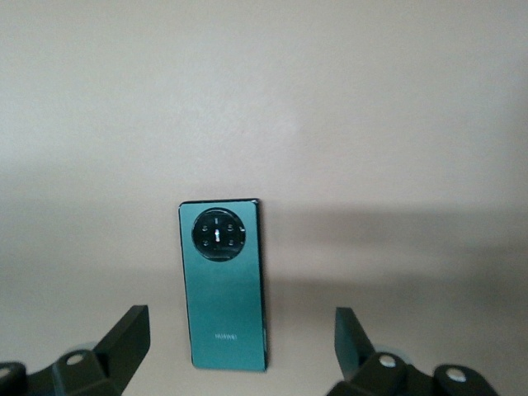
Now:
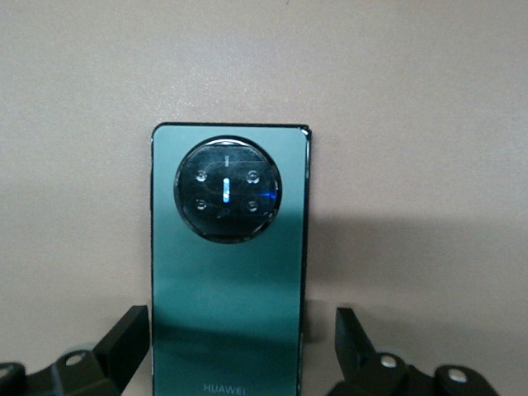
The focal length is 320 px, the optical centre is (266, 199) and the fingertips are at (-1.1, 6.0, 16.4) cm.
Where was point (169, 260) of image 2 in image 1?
[192, 271]
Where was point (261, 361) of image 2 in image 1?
[243, 320]
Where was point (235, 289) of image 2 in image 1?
[226, 284]
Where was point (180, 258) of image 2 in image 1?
[197, 270]
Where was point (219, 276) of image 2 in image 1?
[217, 278]
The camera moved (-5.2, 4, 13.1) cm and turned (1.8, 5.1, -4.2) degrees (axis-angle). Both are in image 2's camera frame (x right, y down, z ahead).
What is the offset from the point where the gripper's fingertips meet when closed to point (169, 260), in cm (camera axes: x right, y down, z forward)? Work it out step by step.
Same point in image 1: (192, 271)
Lens distortion: small
Corrected for the turn = (192, 271) rotated by (-1.8, -5.1, 4.2) degrees = (155, 277)
Disparity in y = 277 - 260 = 17 px
Pixels from centre = 277 - 199 = 78 px
Depth = (focal length * move down - pixels from centre * move ahead) / disparity = (320 * 4 - 78 * 13.1) / 17 = (1280 - 1021.8) / 17 = 258.2 / 17 = 15.2 cm
Right of the camera = (x - centre x) * depth / focal length = (169 - 266) * 15.2 / 320 = -4.6 cm
Down from the camera = (y - centre y) * depth / focal length = (260 - 199) * 15.2 / 320 = 2.9 cm
Offset = (right, down, depth) - fingertips = (-4.6, 2.9, 15.2) - (-1.1, 6.0, 16.4) = (-3.5, -3.1, -1.2) cm
Would closing now pinch that exact spot? no
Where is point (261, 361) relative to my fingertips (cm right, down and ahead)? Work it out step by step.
Same point in image 1: (243, 320)
Lens distortion: small
Corrected for the turn = (243, 320) rotated by (-1.8, -5.1, 4.2) degrees = (204, 330)
Disparity in x = 204 - 261 = -57 px
Pixels from centre = 204 - 266 = -62 px
Depth = (focal length * move right - pixels from centre * move ahead) / disparity = (320 * (-5.2) - (-62) * 13.1) / (-57) = (-1664 - (-812.2)) / (-57) = -851.8 / (-57) = 14.9 cm
Right of the camera = (x - centre x) * depth / focal length = (261 - 266) * 14.9 / 320 = -0.2 cm
Down from the camera = (y - centre y) * depth / focal length = (361 - 199) * 14.9 / 320 = 7.5 cm
Offset = (right, down, depth) - fingertips = (-0.2, 7.5, 14.9) - (-1.1, 6.0, 16.4) = (0.9, 1.5, -1.5) cm
Would closing now pinch that exact spot? maybe
